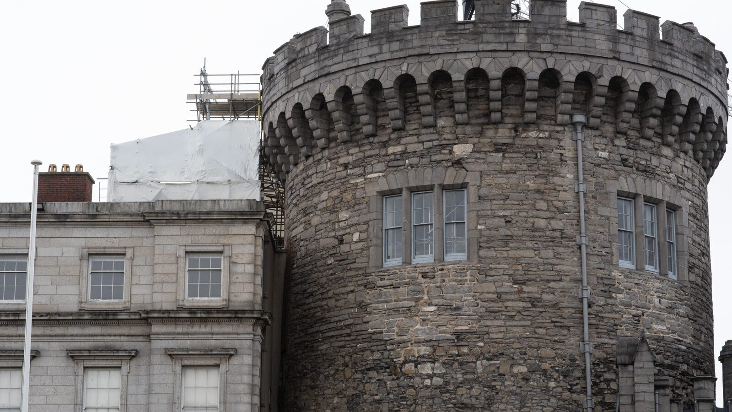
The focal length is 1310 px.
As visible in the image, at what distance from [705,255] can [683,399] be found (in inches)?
163

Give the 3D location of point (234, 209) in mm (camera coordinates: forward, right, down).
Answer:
(29531, -2960, 77)

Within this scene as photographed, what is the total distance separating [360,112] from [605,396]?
8.37 metres

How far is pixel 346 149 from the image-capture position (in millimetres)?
30703

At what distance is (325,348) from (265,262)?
9.21ft

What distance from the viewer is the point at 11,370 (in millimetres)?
28859

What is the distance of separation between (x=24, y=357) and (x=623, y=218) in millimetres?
13508

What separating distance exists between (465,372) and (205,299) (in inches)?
235

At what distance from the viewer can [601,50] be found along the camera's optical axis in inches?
1155

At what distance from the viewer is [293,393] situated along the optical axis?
101ft

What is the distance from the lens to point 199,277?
2925cm

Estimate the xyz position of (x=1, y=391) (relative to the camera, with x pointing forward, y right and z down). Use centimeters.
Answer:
(2878, -799, 406)

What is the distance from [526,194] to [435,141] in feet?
7.82

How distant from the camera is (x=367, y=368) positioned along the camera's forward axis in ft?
94.8

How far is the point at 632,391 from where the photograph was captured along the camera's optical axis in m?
27.8

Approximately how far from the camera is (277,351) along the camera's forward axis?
32250 millimetres

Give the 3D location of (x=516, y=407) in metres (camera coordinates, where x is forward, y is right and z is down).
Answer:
(27.66, 3.18, 4.24)

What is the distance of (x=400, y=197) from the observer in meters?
29.8
